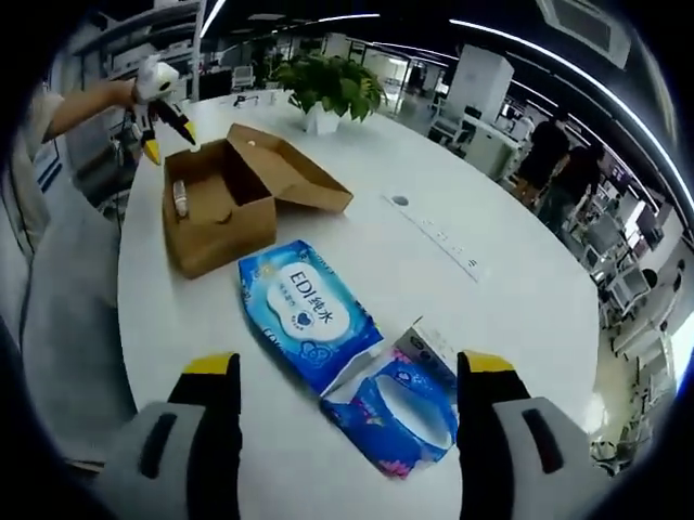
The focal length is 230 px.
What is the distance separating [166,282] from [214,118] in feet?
3.076

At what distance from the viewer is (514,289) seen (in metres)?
0.379

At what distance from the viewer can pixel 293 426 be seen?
189 mm

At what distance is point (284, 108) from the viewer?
955 mm

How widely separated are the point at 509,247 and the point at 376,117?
0.959 m

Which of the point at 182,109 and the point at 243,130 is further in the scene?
the point at 182,109

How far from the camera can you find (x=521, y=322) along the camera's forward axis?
12.79 inches

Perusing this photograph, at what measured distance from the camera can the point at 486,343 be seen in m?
0.290

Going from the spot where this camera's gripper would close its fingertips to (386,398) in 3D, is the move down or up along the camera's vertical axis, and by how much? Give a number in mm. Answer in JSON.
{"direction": "down", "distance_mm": 75}

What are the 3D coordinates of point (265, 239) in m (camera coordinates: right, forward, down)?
(-0.126, 0.332, -0.024)

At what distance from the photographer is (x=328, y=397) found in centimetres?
19.8

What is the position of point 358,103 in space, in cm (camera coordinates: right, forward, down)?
(3.2, 59.0, -47.0)

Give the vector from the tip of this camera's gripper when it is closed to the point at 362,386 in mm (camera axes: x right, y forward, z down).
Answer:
(3, 64, 69)

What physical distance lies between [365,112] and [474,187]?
0.436 metres

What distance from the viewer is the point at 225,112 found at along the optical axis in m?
0.878

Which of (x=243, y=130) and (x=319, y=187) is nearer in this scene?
(x=319, y=187)

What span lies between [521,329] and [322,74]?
2.665ft

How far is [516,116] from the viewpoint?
348.5cm

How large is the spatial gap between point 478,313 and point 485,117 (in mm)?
5415

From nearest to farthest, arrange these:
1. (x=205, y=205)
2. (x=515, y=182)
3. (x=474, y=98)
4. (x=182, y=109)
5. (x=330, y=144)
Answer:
(x=205, y=205), (x=330, y=144), (x=182, y=109), (x=515, y=182), (x=474, y=98)

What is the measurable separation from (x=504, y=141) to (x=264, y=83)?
5346 mm

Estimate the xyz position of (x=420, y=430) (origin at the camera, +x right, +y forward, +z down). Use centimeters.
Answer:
(6.5, 15.5, 15.9)

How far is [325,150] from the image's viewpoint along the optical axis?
2.074 ft

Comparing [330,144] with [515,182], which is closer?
[330,144]

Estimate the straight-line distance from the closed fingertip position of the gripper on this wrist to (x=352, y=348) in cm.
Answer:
10.7

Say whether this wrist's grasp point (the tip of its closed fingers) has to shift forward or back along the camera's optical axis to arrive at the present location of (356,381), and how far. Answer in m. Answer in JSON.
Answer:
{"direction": "forward", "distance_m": 0.074}

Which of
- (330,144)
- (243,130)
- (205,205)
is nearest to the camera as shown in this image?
(205,205)
